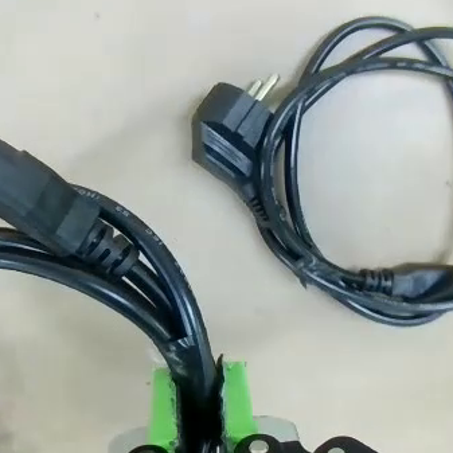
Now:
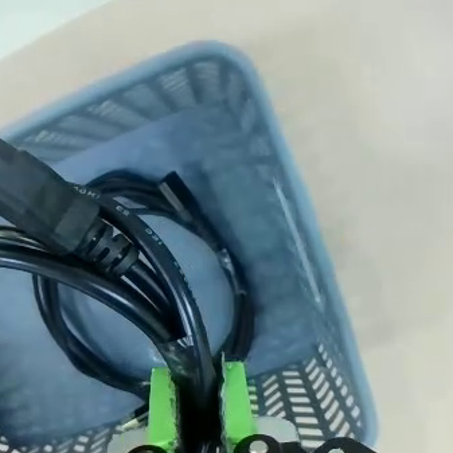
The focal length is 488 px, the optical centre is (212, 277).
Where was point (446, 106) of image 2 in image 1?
hidden
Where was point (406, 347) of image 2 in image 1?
out of view
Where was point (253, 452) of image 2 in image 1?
on the gripper
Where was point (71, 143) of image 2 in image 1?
out of view
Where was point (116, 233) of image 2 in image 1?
on the gripper
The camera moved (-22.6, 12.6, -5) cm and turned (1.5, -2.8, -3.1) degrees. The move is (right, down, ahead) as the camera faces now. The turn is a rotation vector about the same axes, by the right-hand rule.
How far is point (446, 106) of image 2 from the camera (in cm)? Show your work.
Same point in image 1: hidden, so can't triangulate
Estimated depth ~ 31.2 cm
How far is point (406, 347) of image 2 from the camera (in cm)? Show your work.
Same point in image 1: out of view, so can't triangulate
Estimated depth ~ 36.0 cm
